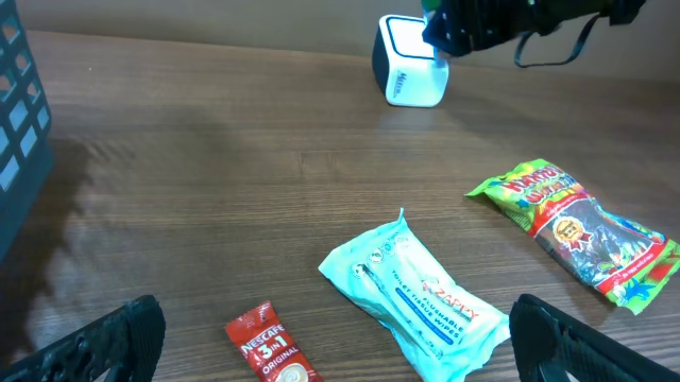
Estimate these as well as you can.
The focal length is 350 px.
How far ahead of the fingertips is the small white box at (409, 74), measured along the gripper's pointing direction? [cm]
About 41.6 centimetres along the axis.
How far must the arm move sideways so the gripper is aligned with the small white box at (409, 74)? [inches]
From here, 3.6 inches right.
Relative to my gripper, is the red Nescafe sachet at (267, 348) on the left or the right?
Left for the red Nescafe sachet at (267, 348).
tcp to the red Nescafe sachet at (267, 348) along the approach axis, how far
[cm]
About 7.8 centimetres.
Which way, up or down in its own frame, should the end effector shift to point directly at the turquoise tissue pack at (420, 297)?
It's down in the gripper's frame.
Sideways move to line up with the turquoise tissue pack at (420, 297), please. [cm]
Best guess: 5.6 centimetres right.
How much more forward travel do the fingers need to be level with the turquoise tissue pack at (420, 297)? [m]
About 0.114 metres.
